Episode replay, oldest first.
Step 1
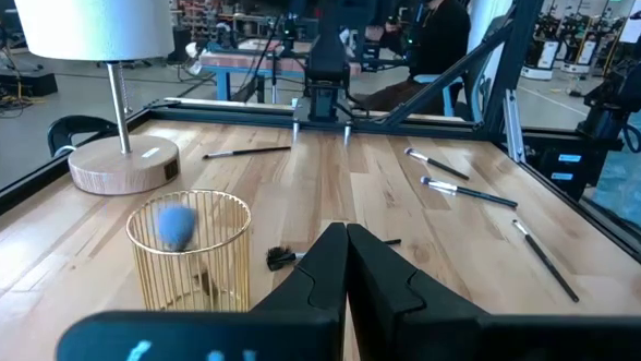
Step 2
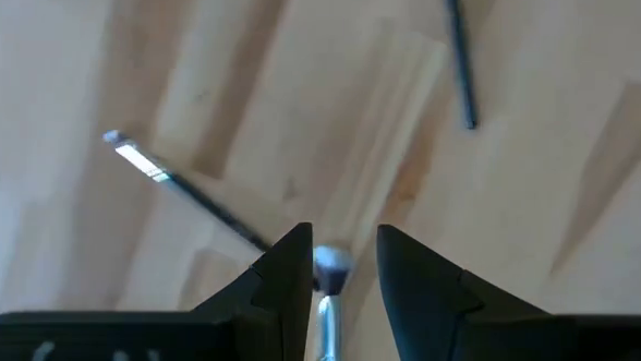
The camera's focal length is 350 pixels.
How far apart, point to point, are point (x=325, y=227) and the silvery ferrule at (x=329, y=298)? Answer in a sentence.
The real-world distance between point (x=325, y=227) and the silvery ferrule at (x=329, y=298) is approximately 0.041 m.

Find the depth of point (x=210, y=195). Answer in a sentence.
The estimated depth of point (x=210, y=195) from the camera is 0.194 m.

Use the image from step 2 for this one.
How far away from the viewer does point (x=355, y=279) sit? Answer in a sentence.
By my estimate, point (x=355, y=279) is 0.200 m from the camera.

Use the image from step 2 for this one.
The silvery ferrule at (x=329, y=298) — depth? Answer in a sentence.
Measured from the camera, the silvery ferrule at (x=329, y=298) is 0.200 m away.

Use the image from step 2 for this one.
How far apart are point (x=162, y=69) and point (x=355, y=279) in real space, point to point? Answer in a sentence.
As the crow flies, point (x=162, y=69) to point (x=355, y=279) is 0.156 m.

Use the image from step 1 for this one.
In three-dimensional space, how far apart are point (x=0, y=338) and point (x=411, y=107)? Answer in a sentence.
Between point (x=0, y=338) and point (x=411, y=107), the distance is 0.677 m.

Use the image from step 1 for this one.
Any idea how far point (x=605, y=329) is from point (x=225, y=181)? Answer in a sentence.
As the crow flies, point (x=605, y=329) to point (x=225, y=181) is 0.498 m.

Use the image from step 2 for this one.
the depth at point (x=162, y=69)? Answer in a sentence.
Point (x=162, y=69) has a depth from the camera of 0.186 m.

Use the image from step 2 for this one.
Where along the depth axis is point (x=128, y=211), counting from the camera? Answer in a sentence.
By my estimate, point (x=128, y=211) is 0.195 m from the camera.

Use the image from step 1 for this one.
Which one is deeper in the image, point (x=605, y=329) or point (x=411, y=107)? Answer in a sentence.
Between point (x=411, y=107) and point (x=605, y=329), the one lying at greater depth is point (x=411, y=107).

